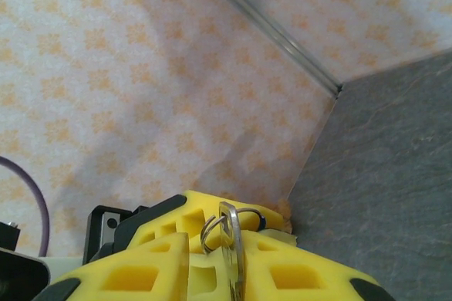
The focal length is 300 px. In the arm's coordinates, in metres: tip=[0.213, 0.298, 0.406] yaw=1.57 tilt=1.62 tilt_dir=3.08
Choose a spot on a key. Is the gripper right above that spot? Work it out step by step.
Key: at (231, 259)
Where the gripper would land: (226, 254)
Error right in the picture ≈ 0.004 m
Error up in the picture ≈ -0.006 m
Picture right, in the arm's axes = (cos(yaw), sin(yaw)) = (cos(1.57), sin(1.57)) = (0.001, 1.000)
Picture up, in the arm's axes = (-sin(yaw), cos(yaw)) = (-1.000, 0.001)
Move = error right × picture right + error up × picture up = 0.004 × (0.001, 1.000) + (-0.006) × (-1.000, 0.001) = (0.006, 0.004) m
Target = tip + move = (0.213, 0.298) + (0.006, 0.004) = (0.219, 0.302) m
Distance to move = √(0.006² + 0.004²) = 0.007 m
Lined up (within 0.02 m)? 0.007 < 0.02, so yes
